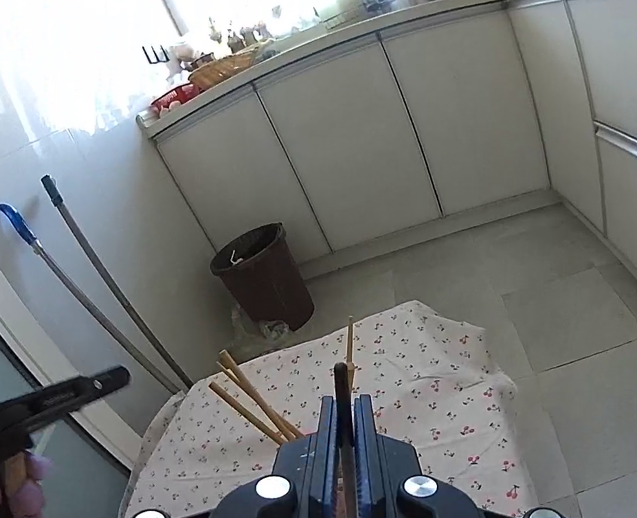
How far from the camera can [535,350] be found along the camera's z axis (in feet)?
2.574

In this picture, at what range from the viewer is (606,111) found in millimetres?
649

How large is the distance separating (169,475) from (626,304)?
105.3 cm

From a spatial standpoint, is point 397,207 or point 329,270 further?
point 329,270

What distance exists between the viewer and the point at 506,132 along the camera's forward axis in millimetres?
1123

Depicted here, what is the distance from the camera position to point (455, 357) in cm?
56.6

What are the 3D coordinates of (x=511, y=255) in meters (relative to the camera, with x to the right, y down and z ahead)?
(0.583, -0.023, 1.114)

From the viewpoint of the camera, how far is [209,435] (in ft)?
2.006

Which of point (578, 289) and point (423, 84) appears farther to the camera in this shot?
point (423, 84)

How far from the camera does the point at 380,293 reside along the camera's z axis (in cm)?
124.0

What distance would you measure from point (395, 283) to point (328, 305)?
23.2cm

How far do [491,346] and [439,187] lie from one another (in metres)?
0.587

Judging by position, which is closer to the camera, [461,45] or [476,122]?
[461,45]

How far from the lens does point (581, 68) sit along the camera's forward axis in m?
0.679

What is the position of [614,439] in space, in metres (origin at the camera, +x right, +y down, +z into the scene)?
(0.530, 0.308, 0.515)

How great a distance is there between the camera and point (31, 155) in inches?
29.15

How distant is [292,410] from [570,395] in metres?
0.545

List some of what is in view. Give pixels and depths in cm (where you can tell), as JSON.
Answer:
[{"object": "brown waste bin", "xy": [262, 276], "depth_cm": 114.8}, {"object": "wooden chopstick", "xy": [349, 347]}, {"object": "dark utensil", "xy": [340, 396]}]
